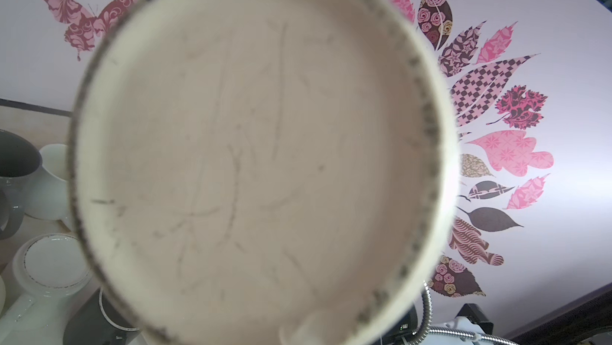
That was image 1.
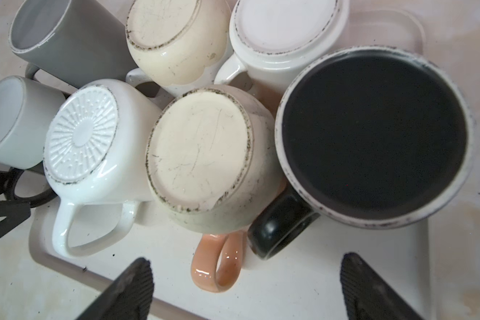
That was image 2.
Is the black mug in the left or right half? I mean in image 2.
Right.

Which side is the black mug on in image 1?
Left.

